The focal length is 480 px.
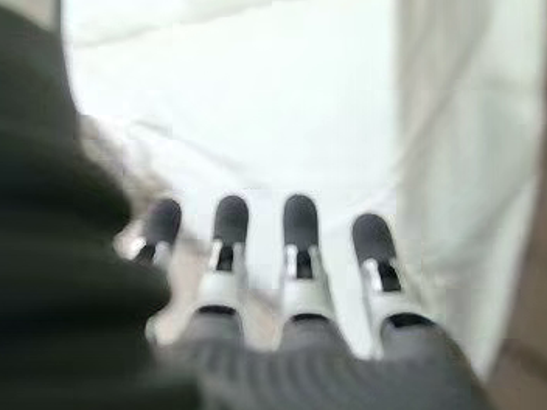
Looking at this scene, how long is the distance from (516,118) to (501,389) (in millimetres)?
398

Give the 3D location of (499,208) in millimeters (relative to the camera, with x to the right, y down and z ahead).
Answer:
(233, 0, 535)

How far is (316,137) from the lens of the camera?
467mm

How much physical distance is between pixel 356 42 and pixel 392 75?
50 millimetres

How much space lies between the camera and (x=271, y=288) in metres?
0.708

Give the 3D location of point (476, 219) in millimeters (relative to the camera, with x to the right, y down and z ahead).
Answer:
(210, 11, 536)

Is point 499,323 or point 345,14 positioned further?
point 499,323

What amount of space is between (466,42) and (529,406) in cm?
49.1

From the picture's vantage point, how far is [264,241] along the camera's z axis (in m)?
0.652

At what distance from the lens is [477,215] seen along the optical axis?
0.533 m

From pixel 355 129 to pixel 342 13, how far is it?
0.338 feet

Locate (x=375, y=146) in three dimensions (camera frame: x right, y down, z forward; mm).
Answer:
(92, -55, 446)

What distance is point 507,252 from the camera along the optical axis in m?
0.577

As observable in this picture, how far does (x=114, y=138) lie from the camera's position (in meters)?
0.888

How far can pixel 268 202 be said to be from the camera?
59.7cm

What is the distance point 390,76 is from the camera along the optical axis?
41.7 cm

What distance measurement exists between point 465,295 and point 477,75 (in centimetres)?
27.7

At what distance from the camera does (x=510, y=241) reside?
0.567 m

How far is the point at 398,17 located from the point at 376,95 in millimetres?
66
